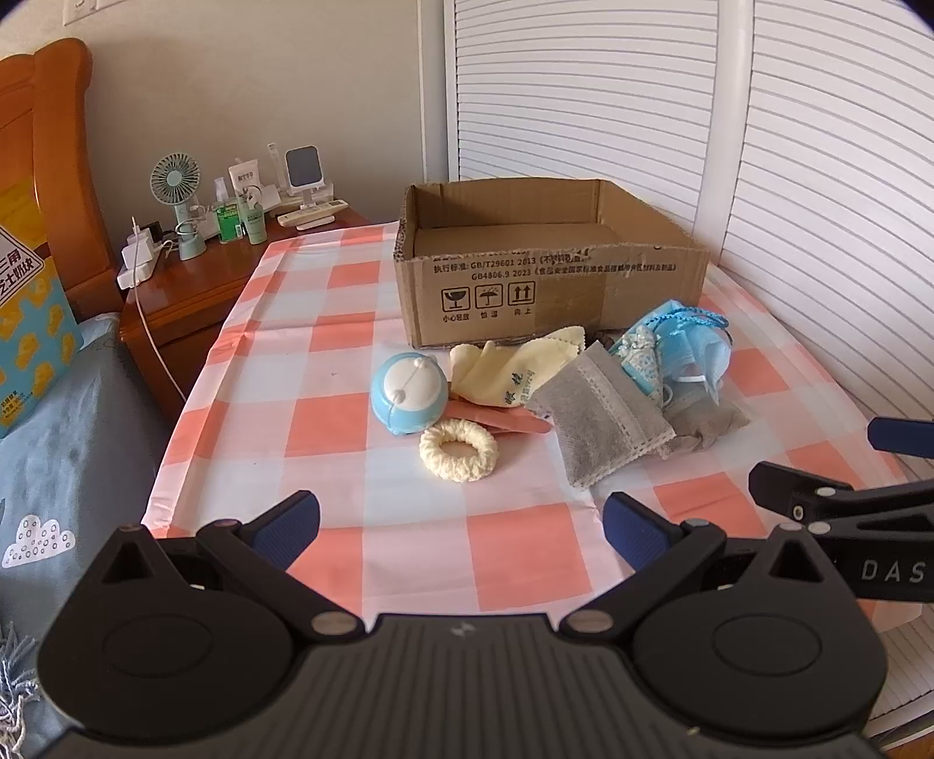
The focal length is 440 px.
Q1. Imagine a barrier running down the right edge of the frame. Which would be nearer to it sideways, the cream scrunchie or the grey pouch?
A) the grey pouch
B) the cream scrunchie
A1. A) the grey pouch

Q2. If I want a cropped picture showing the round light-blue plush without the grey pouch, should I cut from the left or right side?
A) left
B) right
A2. B) right

